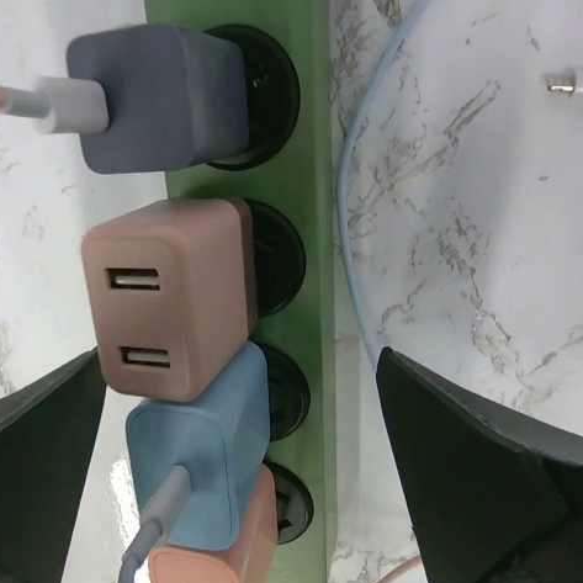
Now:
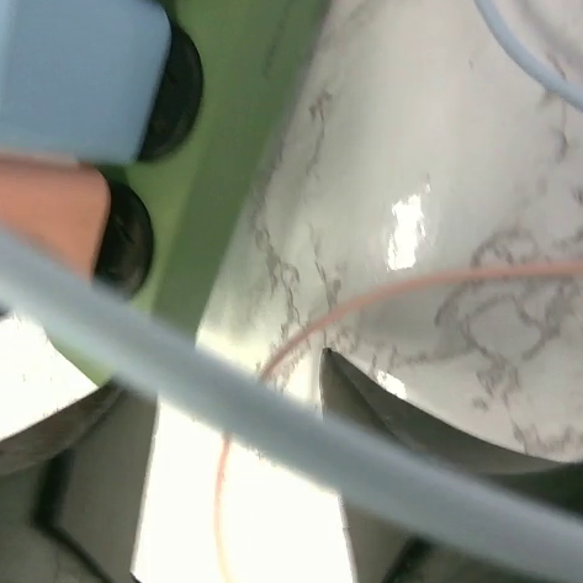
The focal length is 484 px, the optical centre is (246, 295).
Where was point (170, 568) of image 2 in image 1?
out of view
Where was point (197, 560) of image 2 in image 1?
out of view
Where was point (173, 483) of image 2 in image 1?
out of view
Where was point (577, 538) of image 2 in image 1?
on the gripper
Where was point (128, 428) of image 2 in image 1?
on the gripper
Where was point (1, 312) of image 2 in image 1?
moved
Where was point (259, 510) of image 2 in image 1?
out of view
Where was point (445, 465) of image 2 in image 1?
on the gripper
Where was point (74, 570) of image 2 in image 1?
on the gripper
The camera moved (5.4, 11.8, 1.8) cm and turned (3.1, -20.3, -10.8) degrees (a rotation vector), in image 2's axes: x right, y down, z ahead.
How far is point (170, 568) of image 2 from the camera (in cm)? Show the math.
Same point in image 1: out of view, so can't triangulate
Depth ≈ 25.4 cm
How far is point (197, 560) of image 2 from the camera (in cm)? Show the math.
Same point in image 1: out of view, so can't triangulate
Depth ≈ 23.7 cm
